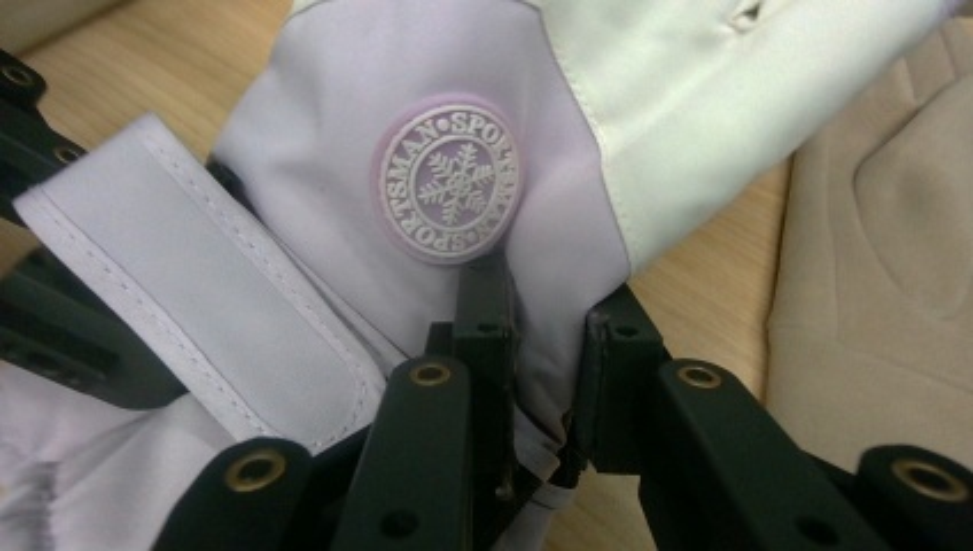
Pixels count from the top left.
Prompt: Determine the physical width of the round snowflake badge @ <448, 173>. Tell me briefly.
Response: Around 2.4cm, I'd say.

